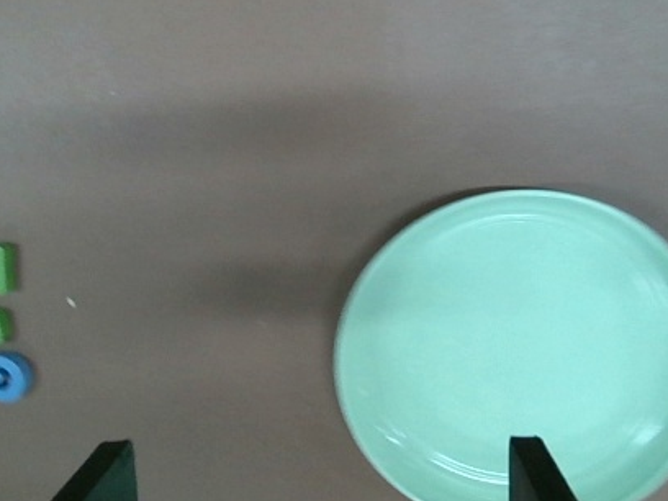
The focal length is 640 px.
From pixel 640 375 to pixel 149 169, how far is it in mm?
299

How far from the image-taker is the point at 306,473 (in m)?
0.403

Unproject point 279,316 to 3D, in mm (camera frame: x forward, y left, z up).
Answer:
(378, 32, -39)

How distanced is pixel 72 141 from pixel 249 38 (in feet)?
0.396

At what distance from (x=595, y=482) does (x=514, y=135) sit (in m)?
0.203

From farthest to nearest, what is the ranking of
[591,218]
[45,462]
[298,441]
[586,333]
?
[45,462], [298,441], [586,333], [591,218]

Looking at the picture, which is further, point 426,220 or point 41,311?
point 41,311

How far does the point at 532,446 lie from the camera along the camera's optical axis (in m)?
0.140

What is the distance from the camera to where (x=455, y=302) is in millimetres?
354

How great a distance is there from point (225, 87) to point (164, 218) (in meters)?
0.084

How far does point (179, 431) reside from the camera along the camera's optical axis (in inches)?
16.09

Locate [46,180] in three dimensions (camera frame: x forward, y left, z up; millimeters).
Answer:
(377, 169, 41)

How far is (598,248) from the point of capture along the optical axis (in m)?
0.331

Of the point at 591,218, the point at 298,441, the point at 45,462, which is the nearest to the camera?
the point at 591,218

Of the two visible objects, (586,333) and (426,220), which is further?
(586,333)

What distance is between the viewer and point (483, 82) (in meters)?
0.325

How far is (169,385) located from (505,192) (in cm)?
23.5

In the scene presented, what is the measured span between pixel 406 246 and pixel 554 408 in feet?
0.425

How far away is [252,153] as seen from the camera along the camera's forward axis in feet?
1.161

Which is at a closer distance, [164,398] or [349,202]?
[349,202]

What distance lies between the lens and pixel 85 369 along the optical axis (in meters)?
0.407

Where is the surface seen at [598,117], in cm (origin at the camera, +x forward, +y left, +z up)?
(32.0, -13.8, 7.0)

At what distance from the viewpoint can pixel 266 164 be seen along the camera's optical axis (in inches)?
13.96
